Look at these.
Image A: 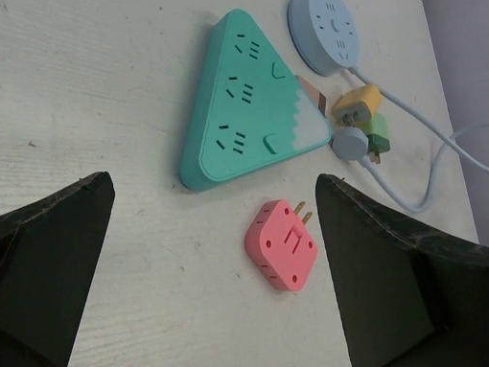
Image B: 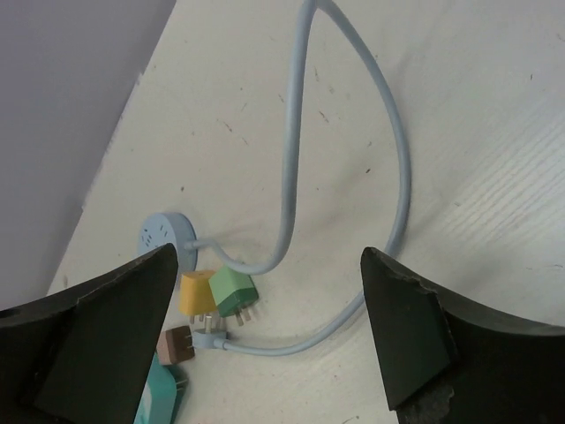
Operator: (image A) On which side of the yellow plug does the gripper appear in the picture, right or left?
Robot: Left.
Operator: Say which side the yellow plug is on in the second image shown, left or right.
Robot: Left.
